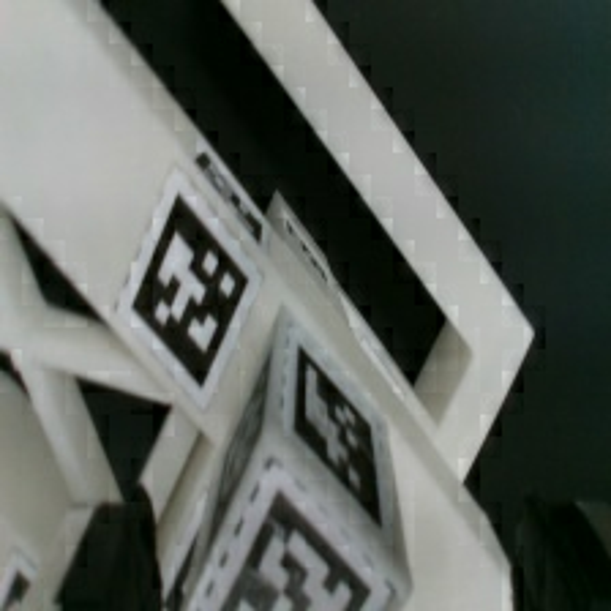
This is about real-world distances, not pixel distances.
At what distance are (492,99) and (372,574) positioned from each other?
169 millimetres

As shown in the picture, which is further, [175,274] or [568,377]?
[568,377]

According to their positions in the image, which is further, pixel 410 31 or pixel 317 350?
pixel 410 31

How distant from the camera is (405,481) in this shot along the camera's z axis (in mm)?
120

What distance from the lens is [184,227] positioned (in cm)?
10.0

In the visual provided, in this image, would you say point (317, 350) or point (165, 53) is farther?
point (165, 53)

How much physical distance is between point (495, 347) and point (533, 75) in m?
0.077

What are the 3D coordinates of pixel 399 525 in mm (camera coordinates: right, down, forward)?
(17, 24, 84)

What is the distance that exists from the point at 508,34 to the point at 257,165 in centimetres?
12.1

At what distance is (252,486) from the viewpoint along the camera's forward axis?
7.0cm

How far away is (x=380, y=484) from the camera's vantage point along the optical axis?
0.284ft

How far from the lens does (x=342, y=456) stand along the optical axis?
8.2 cm

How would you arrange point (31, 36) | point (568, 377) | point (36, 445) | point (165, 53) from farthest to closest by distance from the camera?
point (568, 377) > point (165, 53) > point (36, 445) > point (31, 36)

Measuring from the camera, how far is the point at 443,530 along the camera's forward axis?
124 millimetres

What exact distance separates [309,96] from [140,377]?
0.288 ft

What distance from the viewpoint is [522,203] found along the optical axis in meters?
0.212

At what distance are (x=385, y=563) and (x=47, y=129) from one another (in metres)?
0.087

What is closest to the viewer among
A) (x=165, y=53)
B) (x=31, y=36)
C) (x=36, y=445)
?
(x=31, y=36)

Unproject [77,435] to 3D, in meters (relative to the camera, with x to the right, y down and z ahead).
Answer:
(-0.063, 0.021, 0.118)

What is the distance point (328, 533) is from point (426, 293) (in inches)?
6.02

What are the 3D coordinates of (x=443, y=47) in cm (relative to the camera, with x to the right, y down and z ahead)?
(6.1, -6.5, 19.7)

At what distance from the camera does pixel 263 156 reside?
0.196 metres

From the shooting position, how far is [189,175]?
9.8 cm
